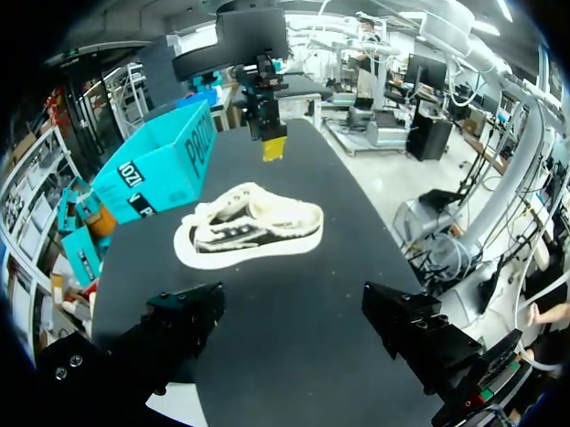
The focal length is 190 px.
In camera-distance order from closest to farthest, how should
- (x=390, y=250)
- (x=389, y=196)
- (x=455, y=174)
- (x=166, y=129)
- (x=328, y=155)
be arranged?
(x=390, y=250) < (x=328, y=155) < (x=166, y=129) < (x=389, y=196) < (x=455, y=174)

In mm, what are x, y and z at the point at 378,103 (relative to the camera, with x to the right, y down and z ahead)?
(1045, -1263, 1760)

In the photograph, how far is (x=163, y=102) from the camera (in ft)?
4.082

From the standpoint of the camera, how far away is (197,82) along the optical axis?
143.6 centimetres

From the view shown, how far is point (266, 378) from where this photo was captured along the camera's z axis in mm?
185

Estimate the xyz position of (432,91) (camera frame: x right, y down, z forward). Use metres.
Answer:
(1.724, -1.477, 1.444)

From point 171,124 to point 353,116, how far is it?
2052 mm

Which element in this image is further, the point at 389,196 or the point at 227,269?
the point at 389,196

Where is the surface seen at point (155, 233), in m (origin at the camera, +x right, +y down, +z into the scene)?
(-0.301, 0.044, 0.373)

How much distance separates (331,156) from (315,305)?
395 mm

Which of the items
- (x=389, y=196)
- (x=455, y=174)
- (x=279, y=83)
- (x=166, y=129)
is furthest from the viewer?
(x=455, y=174)

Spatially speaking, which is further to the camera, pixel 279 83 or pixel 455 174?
pixel 455 174

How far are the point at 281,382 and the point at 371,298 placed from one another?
20.4 centimetres

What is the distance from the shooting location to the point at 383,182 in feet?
5.033

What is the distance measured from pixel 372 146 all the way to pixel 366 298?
6.675ft

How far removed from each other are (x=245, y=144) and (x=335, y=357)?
0.607m

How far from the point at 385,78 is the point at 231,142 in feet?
6.240

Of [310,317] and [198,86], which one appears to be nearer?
[310,317]

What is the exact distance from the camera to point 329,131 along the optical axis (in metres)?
2.191

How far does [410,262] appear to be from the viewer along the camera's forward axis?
0.888 meters

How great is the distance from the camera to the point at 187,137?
0.383 metres

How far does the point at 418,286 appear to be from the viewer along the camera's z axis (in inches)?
9.66

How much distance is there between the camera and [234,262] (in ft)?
1.020
